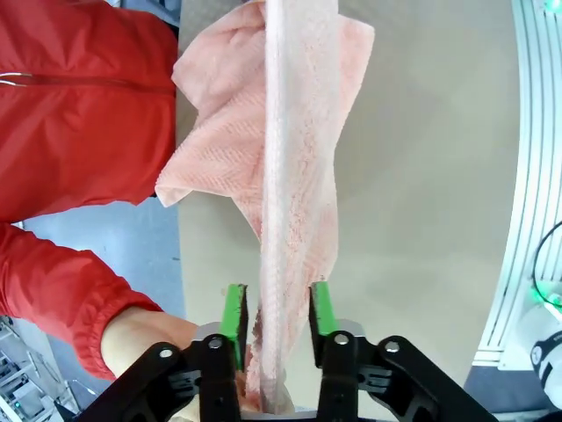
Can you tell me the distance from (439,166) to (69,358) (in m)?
3.513

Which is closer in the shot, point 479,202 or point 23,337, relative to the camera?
point 479,202

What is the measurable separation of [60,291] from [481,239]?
1.894 feet

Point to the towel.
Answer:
(290, 176)

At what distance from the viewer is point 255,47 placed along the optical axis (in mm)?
485

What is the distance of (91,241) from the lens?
1994 mm

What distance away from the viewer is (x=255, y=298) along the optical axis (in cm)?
59.2

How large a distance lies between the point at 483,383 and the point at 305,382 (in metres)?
1.527

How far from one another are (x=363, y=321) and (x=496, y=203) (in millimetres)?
303

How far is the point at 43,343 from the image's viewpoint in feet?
8.764

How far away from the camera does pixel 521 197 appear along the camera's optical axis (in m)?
0.518

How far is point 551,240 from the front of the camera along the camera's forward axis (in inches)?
19.99

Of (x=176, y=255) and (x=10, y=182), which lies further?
(x=176, y=255)

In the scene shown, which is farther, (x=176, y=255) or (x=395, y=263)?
(x=176, y=255)

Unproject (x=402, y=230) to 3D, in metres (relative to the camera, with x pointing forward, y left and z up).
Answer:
(0.478, -0.193, -0.023)

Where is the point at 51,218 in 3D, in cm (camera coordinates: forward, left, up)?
(213.5, 186.7, -1.9)

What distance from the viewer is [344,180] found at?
1.612 feet

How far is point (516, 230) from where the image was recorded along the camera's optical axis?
53.3 centimetres
